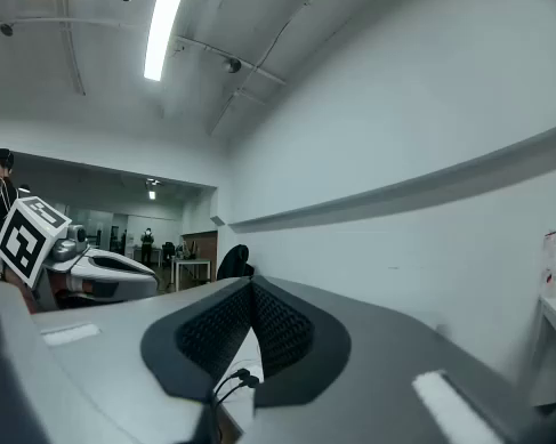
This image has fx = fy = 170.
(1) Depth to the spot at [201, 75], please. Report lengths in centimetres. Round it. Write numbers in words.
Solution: one hundred fifty-one centimetres
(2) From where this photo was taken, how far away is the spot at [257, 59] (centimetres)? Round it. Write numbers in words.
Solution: one hundred thirty-three centimetres
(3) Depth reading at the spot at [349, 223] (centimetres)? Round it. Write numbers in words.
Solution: one hundred twenty-eight centimetres
